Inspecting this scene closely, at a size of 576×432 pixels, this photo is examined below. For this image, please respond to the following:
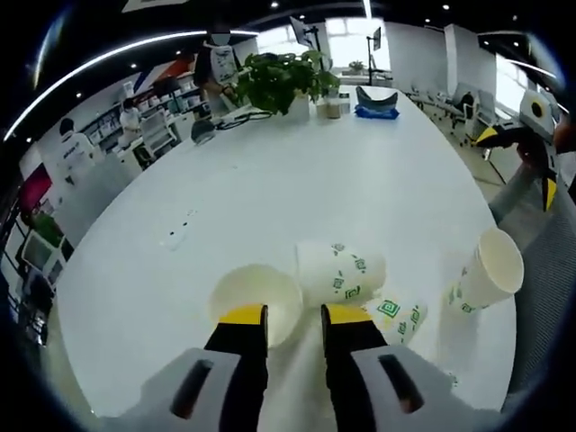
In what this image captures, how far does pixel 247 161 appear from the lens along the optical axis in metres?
0.479

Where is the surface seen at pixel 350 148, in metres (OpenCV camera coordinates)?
(0.146, -0.168, 0.443)

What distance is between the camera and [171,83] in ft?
8.368

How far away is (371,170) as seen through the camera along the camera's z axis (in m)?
0.363

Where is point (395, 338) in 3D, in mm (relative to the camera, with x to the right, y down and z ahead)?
(76, 91, 103)

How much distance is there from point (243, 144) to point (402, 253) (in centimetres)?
55.6

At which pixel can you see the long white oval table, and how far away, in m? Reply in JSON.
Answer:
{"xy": [271, 188], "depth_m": 0.369}

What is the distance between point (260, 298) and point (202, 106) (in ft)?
19.588

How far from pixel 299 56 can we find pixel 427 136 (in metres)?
0.529

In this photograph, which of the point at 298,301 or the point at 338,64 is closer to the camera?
the point at 298,301

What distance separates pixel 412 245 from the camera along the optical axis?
0.225 meters

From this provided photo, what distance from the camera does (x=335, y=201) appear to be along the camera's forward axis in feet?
1.030

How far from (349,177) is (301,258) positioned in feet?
0.801

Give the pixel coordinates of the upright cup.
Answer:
[489,270]

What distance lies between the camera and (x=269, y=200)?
1.130 feet

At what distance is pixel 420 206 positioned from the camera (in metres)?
0.270

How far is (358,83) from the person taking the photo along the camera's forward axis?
8.545ft

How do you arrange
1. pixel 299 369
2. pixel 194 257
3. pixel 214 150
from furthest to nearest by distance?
pixel 214 150 > pixel 194 257 > pixel 299 369

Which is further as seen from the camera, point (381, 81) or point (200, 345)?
point (381, 81)

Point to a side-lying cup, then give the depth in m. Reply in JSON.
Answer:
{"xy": [340, 272], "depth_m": 0.156}
